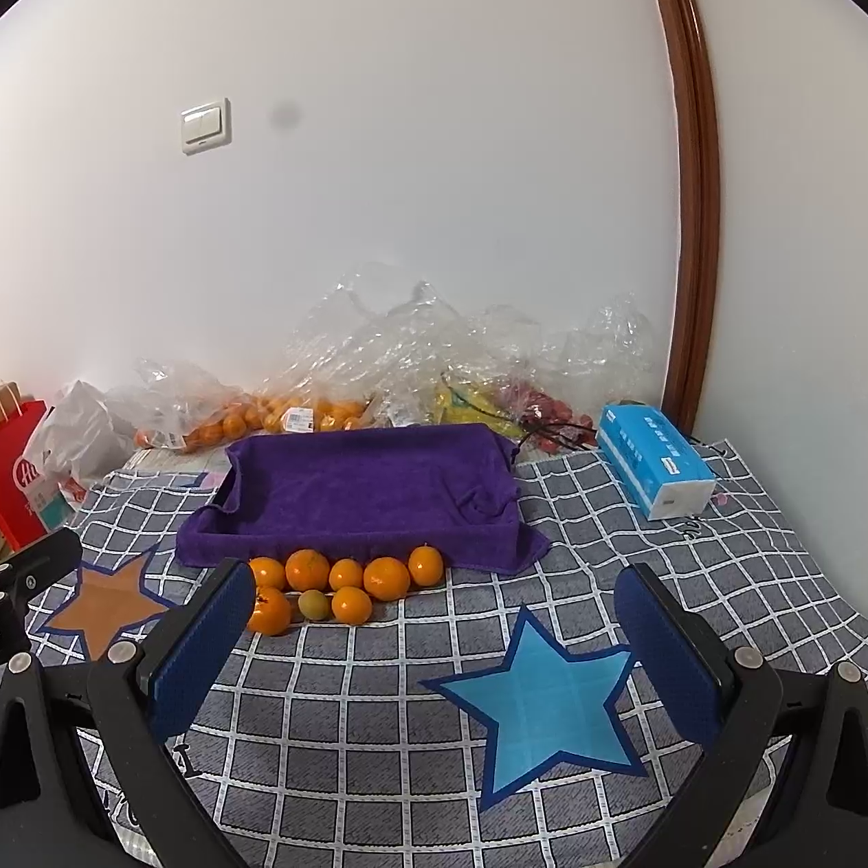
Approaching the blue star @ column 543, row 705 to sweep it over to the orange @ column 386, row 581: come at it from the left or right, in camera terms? right
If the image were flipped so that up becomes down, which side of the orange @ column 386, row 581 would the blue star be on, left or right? right
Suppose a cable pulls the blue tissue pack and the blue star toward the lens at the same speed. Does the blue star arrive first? yes
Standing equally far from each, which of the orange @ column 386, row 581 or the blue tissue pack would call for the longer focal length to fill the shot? the orange
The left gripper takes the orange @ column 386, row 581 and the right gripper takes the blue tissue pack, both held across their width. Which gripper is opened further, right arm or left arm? right arm
